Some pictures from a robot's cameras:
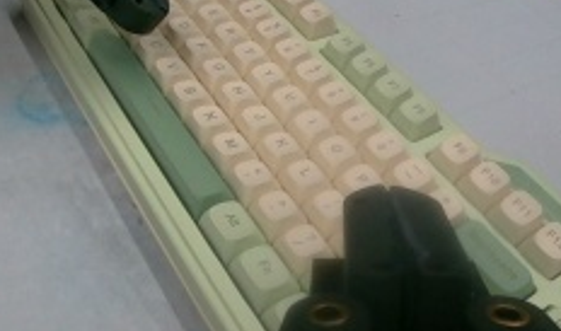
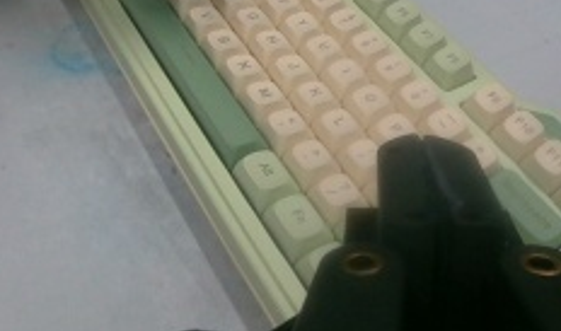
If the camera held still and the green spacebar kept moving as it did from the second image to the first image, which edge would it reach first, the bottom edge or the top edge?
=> The bottom edge.
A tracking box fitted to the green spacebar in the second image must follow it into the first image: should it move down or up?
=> Down.
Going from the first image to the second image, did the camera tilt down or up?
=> Down.
